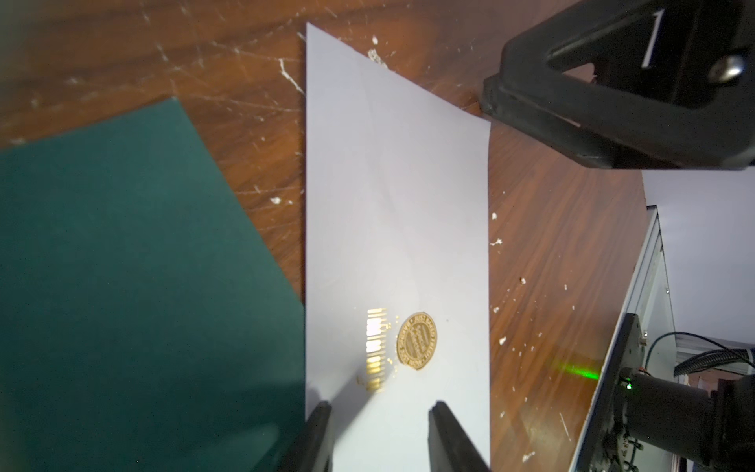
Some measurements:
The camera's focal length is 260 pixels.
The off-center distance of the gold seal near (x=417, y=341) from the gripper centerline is 1.8 centimeters right.
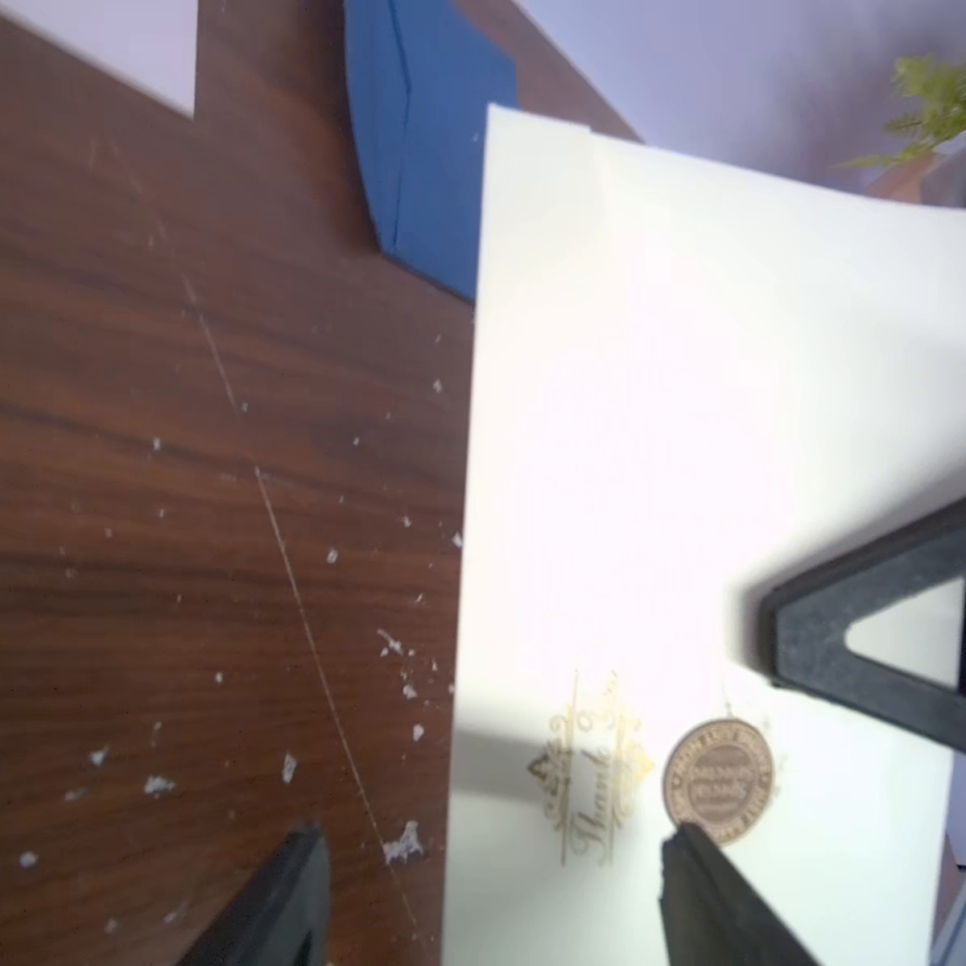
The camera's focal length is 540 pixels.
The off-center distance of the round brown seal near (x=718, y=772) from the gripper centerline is 4.1 centimeters right.
